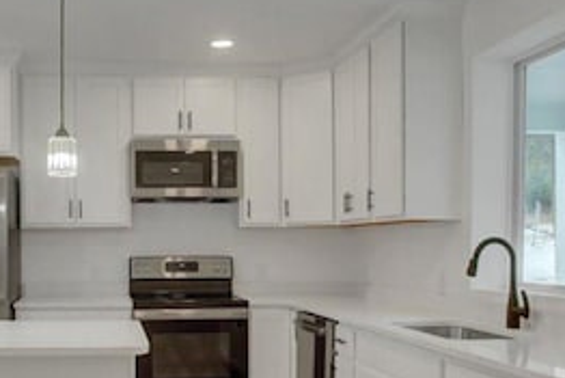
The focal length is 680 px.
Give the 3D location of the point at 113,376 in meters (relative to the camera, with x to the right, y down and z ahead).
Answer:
(-0.65, 0.73, 2.53)

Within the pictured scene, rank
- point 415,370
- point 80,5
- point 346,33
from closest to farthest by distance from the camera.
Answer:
point 415,370 → point 80,5 → point 346,33

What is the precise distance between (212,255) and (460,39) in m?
2.12

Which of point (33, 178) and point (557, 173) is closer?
point (557, 173)

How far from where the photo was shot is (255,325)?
4.38m

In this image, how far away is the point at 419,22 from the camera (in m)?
3.84

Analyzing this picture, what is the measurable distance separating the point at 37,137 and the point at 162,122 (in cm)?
86

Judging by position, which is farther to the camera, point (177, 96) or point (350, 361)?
point (177, 96)

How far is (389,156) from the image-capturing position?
392cm

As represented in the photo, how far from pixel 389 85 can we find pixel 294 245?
62.7 inches

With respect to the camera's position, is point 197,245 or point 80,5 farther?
point 197,245

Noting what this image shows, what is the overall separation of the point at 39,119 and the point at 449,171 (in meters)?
2.56

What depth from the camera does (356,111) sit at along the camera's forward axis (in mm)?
4291

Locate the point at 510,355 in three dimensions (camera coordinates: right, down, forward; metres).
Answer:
(0.72, 0.55, 2.40)

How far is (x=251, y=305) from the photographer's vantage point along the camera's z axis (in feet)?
14.3

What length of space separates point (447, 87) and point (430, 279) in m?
1.06

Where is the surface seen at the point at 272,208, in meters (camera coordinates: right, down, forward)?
(-0.09, 0.14, 4.79)

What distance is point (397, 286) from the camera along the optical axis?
450 centimetres

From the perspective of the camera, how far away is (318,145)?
4.68 metres

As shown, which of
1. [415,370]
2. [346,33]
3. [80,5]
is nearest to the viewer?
[415,370]

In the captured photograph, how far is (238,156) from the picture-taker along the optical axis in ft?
15.2

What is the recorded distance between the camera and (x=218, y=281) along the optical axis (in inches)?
191

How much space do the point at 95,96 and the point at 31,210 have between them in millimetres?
892
